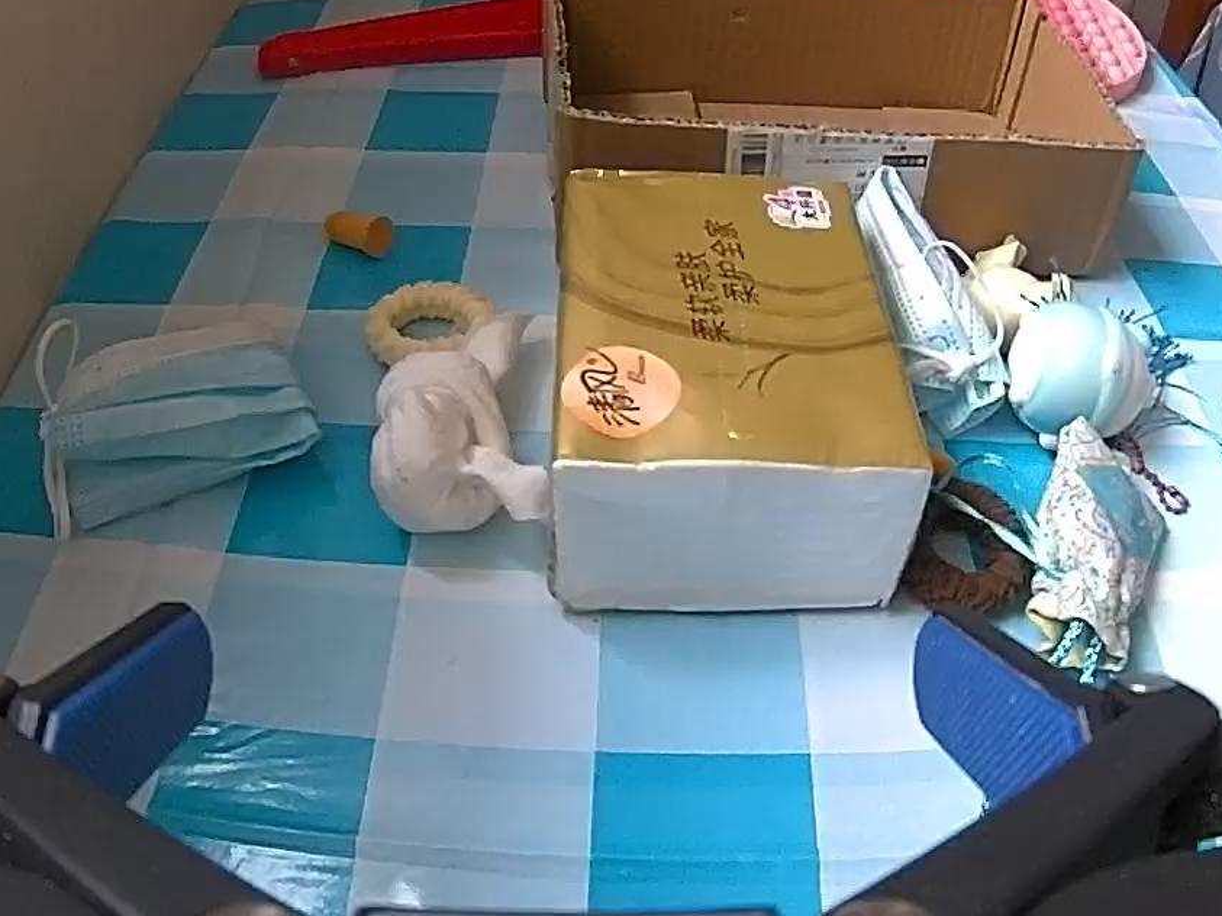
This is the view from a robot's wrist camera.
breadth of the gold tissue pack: 3.5 inches.
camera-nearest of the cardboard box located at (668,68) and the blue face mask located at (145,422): The blue face mask.
